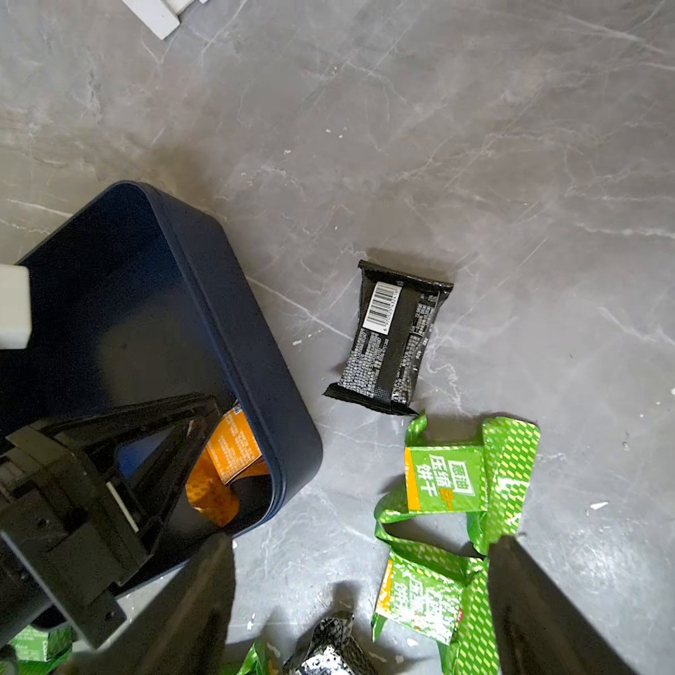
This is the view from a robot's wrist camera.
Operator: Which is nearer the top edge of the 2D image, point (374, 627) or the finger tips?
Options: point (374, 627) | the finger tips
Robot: the finger tips
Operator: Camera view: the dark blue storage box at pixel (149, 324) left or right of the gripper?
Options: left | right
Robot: left
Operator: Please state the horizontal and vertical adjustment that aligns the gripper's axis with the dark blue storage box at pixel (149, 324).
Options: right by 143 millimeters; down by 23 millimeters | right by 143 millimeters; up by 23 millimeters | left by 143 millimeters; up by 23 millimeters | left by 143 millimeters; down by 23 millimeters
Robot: left by 143 millimeters; down by 23 millimeters
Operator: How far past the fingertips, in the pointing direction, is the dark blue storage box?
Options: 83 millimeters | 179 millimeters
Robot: 179 millimeters
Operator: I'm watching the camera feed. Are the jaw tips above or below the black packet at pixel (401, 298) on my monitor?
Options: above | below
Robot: below
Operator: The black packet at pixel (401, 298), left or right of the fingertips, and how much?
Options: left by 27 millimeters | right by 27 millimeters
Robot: right by 27 millimeters
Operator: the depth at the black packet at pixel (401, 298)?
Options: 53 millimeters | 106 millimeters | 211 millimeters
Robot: 211 millimeters
